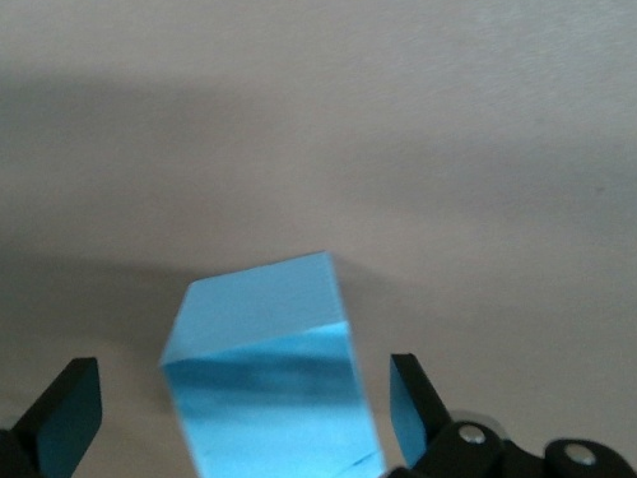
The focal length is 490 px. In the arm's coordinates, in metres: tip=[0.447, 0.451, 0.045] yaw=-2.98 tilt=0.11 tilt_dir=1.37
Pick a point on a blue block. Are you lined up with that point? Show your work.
Blue block: pixel (259, 366)
Spot straight below the gripper: (245, 366)
Offset right in the image ≈ 0.005 m
Offset up in the image ≈ 0.007 m
Image right, in the arm's axes = (cos(yaw), sin(yaw)) = (cos(-2.98), sin(-2.98)) = (-0.987, -0.161)
Image up, in the arm's axes = (-sin(yaw), cos(yaw)) = (0.161, -0.987)
Move = offset right × image right + offset up × image up = 0.005 × (-0.987, -0.161) + 0.007 × (0.161, -0.987) = (-0.004, -0.008) m
Goal = tip + move = (0.447, 0.451) + (-0.004, -0.008) = (0.443, 0.443) m
Distance to move = √((-0.004)² + (-0.008)²) = 0.009 m
Lined up (within 0.02 m)? 0.009 < 0.02, so yes
